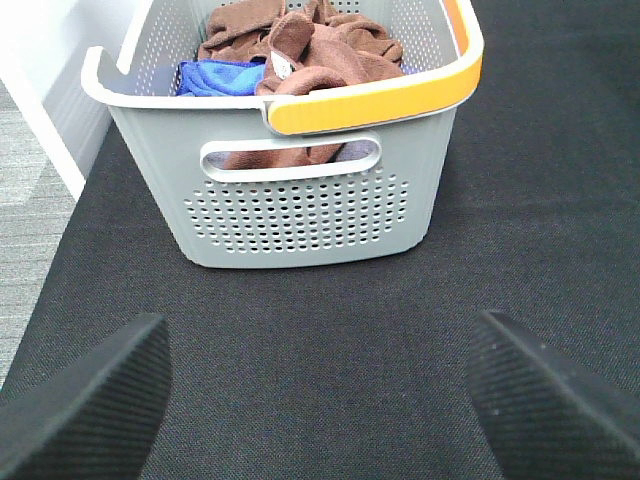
Say whether the blue cloth at 207,77 is left of the gripper. Write 1 for yes and 0 for no.
=> 1
How far must the fingertips go to be at the grey perforated basket at 365,207? Answer in millimeters.
=> The grey perforated basket at 365,207 is 271 mm away.
Does the robot need to move its hand up or down, as its camera sees things, to point at the blue cloth at 207,77?
=> That's a move up.
How deep is the blue cloth at 207,77 relative to the fingertips, in the gripper's pointing direction? Answer in millimeters.
=> Estimated 421 mm.
